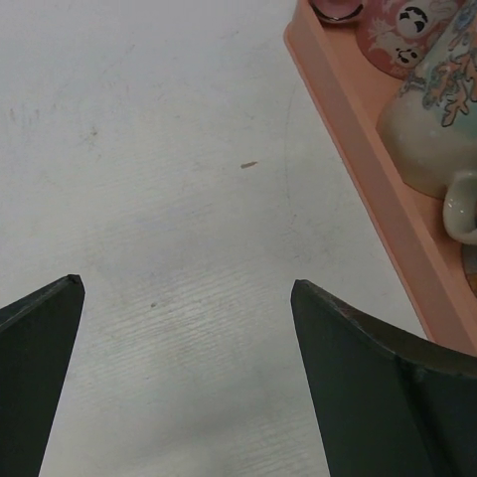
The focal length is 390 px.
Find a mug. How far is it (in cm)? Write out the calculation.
Pixel: (448, 126)
Endpoints: (447, 29), (447, 230)
Size in pixels = 230 - 29 = 201 px
Real size: about 10.8 cm
Distance from the camera = focal length * real size / size in pixels = 390 * 10.8 / 201 = 21.0 cm
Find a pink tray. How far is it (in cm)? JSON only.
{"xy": [351, 91], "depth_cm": 26.1}
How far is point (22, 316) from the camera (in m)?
0.103
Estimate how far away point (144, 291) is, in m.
0.268
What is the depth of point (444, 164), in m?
0.226
